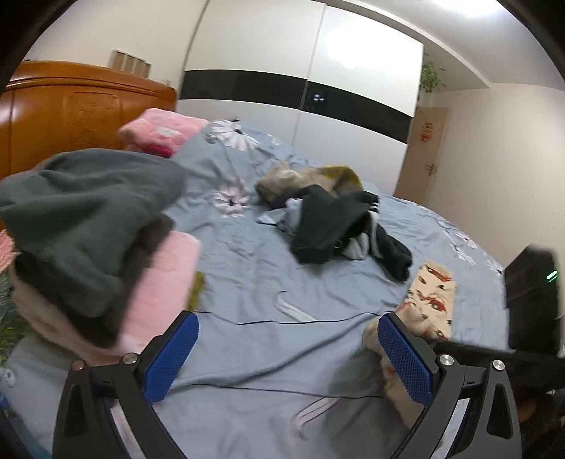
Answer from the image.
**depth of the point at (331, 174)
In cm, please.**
70.2 cm

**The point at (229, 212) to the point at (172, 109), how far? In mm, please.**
1310 mm

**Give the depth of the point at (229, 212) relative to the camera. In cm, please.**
56.2 cm

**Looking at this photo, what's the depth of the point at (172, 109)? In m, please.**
1.200 m

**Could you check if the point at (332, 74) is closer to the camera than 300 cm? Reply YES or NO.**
YES

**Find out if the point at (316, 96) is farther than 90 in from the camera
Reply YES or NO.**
NO

